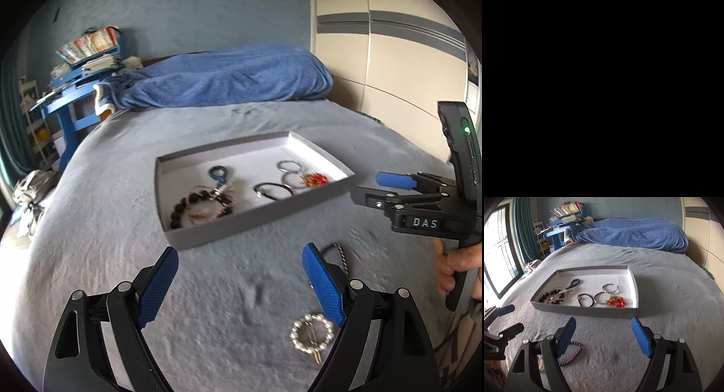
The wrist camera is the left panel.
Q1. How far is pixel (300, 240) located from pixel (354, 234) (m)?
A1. About 0.082 meters

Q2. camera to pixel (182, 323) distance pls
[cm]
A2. About 13.8 centimeters

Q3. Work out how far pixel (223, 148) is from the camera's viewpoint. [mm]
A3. About 353 millimeters

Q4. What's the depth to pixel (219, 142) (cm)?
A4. About 34.5 centimeters

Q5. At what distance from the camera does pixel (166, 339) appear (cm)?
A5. About 12.3 centimeters

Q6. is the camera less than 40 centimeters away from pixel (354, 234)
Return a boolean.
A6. True

